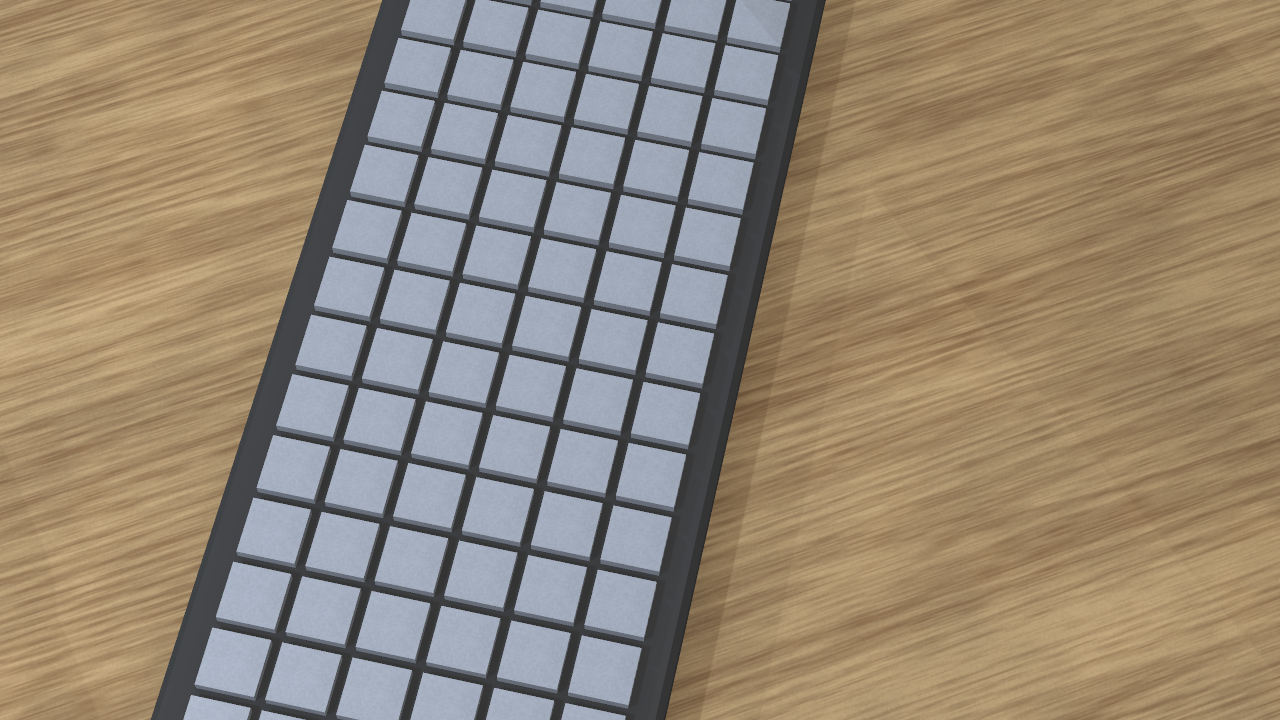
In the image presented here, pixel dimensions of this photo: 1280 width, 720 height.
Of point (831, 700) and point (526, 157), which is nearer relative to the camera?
point (831, 700)

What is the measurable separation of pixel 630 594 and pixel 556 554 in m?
0.024

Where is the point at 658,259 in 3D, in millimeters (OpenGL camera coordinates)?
(5, 29, -699)

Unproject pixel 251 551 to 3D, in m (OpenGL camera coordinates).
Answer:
(-0.103, -0.051, -0.654)

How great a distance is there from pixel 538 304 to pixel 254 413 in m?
0.084

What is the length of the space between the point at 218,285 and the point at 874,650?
0.215m

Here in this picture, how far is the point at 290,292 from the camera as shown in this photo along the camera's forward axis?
69.4cm

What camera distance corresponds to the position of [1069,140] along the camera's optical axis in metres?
0.736

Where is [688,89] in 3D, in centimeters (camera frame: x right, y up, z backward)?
(1.4, 8.0, -72.5)

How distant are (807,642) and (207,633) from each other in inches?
6.29

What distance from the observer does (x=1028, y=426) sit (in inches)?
27.28

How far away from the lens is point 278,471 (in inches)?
26.18

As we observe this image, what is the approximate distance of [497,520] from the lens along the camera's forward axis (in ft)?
2.163

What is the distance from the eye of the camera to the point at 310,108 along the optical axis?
29.01 inches

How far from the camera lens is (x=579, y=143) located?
71.3 cm

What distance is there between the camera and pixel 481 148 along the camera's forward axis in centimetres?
71.2

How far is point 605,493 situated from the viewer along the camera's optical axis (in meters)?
0.665

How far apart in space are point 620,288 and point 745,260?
3.7 cm

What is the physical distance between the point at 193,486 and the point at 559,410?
0.340 feet

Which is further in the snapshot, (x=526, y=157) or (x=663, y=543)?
(x=526, y=157)
